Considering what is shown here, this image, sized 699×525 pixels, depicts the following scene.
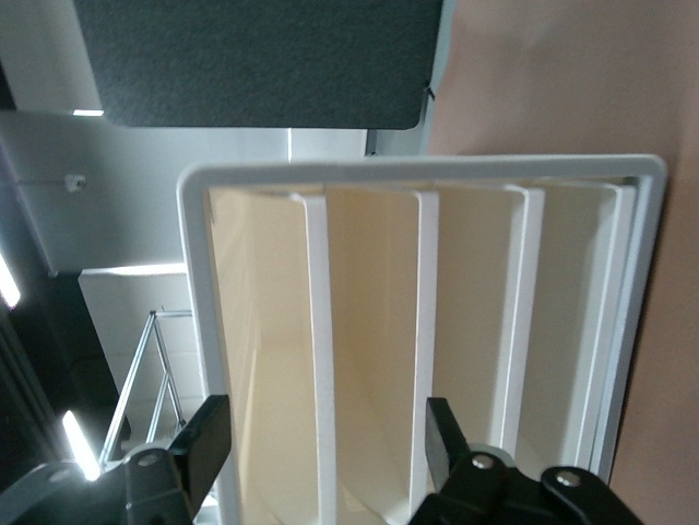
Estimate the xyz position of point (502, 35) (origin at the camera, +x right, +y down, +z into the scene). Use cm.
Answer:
(16.1, -24.9, 45.2)

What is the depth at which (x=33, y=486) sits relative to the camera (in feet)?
0.321

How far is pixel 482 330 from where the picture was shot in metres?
0.295

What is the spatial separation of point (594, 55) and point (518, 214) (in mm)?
165

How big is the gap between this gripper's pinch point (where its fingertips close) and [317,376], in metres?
0.088

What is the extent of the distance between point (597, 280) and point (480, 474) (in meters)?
0.238

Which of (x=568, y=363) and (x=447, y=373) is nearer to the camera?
(x=447, y=373)

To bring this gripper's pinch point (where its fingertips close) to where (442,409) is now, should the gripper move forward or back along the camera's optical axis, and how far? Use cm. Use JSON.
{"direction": "back", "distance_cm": 2.1}

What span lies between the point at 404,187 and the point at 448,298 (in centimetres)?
8.1

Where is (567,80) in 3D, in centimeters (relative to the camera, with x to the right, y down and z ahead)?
(18.2, -15.8, 35.6)

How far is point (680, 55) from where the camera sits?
0.257 meters

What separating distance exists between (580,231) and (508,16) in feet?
0.930

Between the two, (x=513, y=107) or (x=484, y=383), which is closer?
(x=484, y=383)

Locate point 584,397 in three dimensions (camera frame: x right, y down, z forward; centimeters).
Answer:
(17.4, 9.8, 31.5)

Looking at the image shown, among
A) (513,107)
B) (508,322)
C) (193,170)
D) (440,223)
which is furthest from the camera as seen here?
(513,107)

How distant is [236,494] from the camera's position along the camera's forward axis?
0.874 feet

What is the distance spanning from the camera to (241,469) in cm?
27.7

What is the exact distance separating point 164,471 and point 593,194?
0.281m

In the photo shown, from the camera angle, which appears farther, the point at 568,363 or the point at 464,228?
the point at 568,363

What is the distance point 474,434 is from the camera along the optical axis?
12.57 inches

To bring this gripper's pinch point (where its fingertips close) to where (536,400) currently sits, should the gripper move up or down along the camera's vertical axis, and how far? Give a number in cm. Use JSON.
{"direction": "down", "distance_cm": 4.7}

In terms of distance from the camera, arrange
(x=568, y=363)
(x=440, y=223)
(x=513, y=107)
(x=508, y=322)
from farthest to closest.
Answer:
1. (x=513, y=107)
2. (x=568, y=363)
3. (x=508, y=322)
4. (x=440, y=223)

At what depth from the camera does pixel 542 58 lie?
1.272 feet

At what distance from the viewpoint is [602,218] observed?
0.919 feet

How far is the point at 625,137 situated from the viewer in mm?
299

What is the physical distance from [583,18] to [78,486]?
0.424 m

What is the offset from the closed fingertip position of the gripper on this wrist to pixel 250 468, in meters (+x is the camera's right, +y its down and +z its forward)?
(-0.059, 0.074, 0.121)
